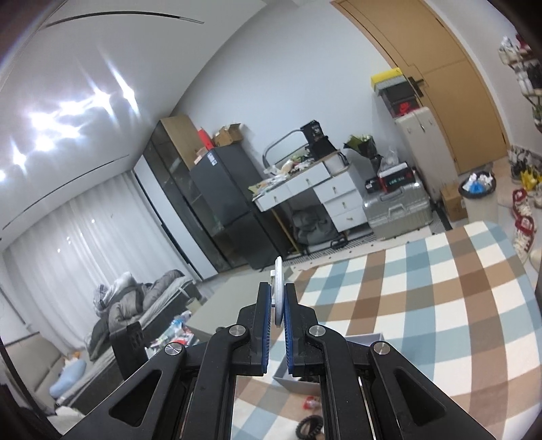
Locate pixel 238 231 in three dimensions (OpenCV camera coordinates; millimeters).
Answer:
(-434, -41, 2303)

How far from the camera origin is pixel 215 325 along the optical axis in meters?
0.652

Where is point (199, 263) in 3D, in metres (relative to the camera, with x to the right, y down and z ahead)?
(-1.239, 0.443, 3.114)

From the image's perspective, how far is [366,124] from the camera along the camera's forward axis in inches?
63.30

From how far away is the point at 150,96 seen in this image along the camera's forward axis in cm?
168.5

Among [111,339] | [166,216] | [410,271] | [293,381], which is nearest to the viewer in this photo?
[111,339]

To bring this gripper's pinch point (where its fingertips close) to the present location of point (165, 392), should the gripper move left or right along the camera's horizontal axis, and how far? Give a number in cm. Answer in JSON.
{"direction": "left", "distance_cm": 3.4}

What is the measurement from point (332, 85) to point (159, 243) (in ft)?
10.786

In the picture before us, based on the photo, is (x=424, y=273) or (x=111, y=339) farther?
(x=424, y=273)

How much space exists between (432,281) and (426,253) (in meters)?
0.109

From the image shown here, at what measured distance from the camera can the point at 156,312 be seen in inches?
57.20

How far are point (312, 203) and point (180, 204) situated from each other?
1.770 m

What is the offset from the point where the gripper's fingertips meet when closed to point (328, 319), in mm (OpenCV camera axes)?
(122, 166, 335)

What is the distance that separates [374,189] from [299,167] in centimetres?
67.0

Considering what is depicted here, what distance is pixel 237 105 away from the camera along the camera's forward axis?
205.0 cm

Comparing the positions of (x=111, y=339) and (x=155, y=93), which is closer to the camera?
(x=111, y=339)

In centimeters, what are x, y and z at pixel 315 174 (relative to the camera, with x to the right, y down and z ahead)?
(30.8, -48.7, 161.3)

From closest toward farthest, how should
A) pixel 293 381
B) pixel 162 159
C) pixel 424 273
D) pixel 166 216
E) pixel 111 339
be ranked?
pixel 111 339, pixel 293 381, pixel 424 273, pixel 162 159, pixel 166 216

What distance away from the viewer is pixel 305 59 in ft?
4.886

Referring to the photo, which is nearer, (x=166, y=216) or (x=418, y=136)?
(x=418, y=136)

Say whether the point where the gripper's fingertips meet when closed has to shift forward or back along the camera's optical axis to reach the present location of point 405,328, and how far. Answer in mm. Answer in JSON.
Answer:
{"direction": "forward", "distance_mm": 176}

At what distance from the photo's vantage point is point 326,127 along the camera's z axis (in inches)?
70.71

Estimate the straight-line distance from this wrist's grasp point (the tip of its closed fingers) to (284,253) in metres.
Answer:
2.111

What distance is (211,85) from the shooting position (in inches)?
79.11

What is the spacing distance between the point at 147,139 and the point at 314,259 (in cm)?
290.8

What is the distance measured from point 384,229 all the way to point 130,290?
93.63 inches

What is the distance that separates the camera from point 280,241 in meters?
2.233
